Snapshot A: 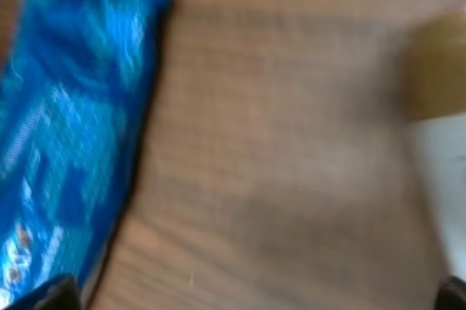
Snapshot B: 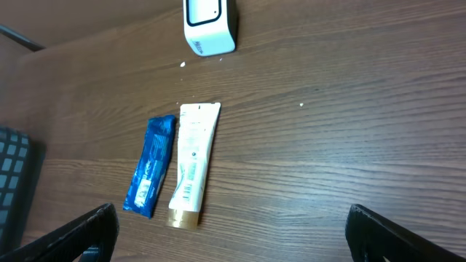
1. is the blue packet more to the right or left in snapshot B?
left
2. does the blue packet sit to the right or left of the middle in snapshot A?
left
